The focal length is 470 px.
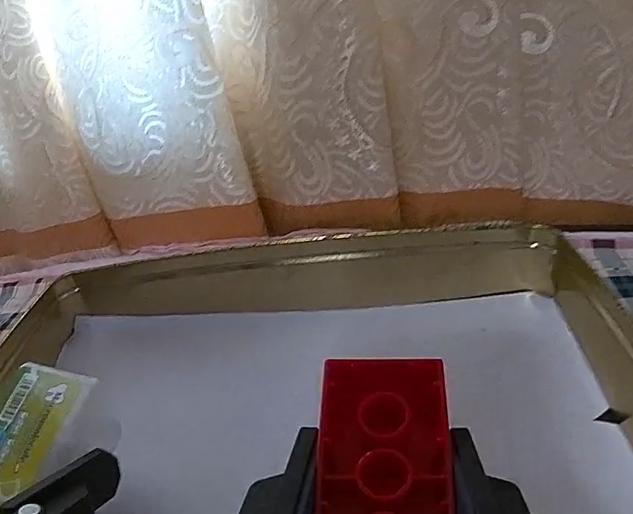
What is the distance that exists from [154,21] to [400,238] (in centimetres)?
22.2

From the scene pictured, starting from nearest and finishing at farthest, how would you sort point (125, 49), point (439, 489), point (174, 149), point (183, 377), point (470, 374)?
1. point (439, 489)
2. point (470, 374)
3. point (183, 377)
4. point (125, 49)
5. point (174, 149)

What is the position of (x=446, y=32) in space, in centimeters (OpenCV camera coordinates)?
(7.8, -14.7, 26.8)

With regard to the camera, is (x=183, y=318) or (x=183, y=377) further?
(x=183, y=318)

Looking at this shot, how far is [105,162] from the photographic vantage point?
348 millimetres

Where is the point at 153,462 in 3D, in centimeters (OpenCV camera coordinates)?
(-7.4, 8.6, 18.0)

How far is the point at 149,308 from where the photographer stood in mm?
267

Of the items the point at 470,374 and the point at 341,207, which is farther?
the point at 341,207

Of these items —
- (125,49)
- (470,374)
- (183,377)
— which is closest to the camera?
(470,374)

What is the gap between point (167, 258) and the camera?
255 mm

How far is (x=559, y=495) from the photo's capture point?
13.2 centimetres

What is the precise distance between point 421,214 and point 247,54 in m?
0.174

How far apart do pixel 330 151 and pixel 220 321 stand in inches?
5.66

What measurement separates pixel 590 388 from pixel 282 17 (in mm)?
282

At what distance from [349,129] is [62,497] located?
0.276 metres

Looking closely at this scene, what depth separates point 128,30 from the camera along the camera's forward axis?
280 mm

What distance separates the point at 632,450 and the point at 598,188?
240 mm

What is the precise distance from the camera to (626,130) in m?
0.283

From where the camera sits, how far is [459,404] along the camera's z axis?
18.3 cm

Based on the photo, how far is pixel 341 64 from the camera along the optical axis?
29.2 cm

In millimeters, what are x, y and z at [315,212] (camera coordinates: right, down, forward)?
(-1, -34, 354)

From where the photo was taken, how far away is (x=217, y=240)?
1.222 ft

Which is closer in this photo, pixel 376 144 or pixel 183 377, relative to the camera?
pixel 183 377
